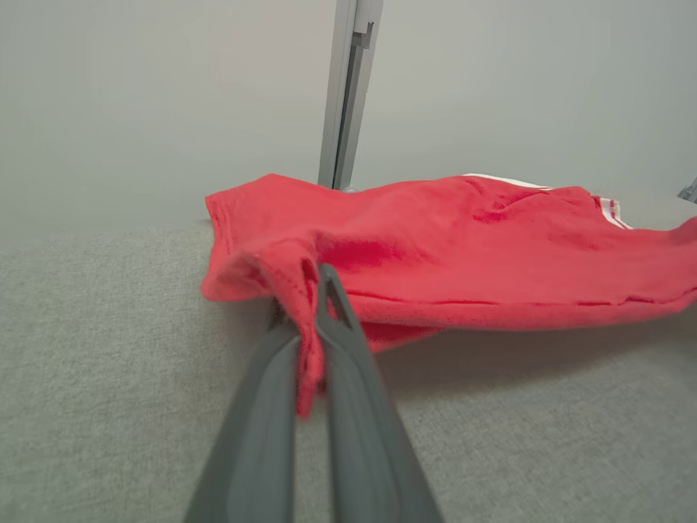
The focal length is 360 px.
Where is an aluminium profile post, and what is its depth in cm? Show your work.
Location: (350, 87)
Edge pixels: (327, 88), (365, 96)
Size in pixels = √((365 − 327)² + (96 − 88)²) = 39 px
Real size ≈ 6.2 cm
Distance from the camera = focal length × real size ÷ size in pixels = 360 × 6.2 ÷ 39 = 57.2 cm
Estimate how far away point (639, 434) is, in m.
0.162
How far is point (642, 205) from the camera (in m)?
0.425
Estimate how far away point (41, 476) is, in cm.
12.9
